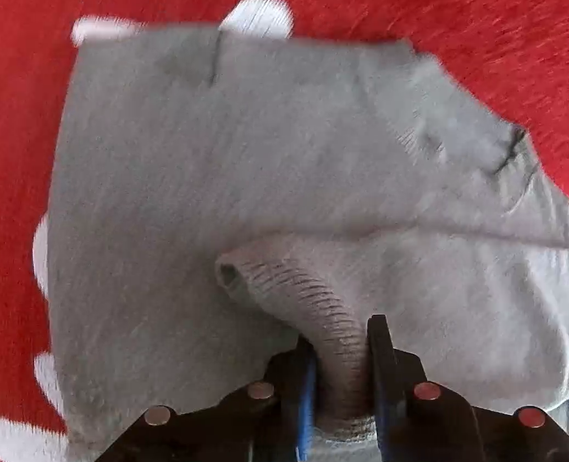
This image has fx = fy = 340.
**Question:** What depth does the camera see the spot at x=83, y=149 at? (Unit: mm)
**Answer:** 116 mm

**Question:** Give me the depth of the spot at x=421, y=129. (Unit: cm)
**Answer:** 18.1 cm

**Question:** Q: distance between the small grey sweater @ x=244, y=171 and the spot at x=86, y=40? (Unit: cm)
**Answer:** 10.5 cm

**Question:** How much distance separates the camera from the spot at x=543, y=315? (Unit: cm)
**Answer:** 18.3 cm

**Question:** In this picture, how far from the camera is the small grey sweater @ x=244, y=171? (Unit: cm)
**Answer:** 14.0 cm

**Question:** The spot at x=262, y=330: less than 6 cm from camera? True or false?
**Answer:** False

